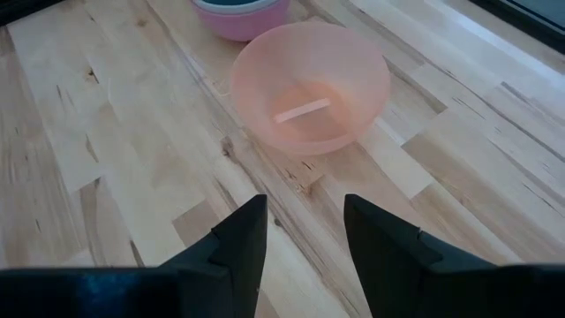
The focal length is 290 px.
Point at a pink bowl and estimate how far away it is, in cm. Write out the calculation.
Pixel: (236, 26)
Endpoints: (202, 21), (285, 20)
Apparent size = sqrt((285 - 202)^2 + (21 - 20)^2) = 83 px
True size: about 11.4 cm
Depth = focal length * true size / apparent size = 290 * 11.4 / 83 = 39.8 cm
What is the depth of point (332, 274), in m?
0.28
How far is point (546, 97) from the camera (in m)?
0.36
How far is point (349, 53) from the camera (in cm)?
32.5
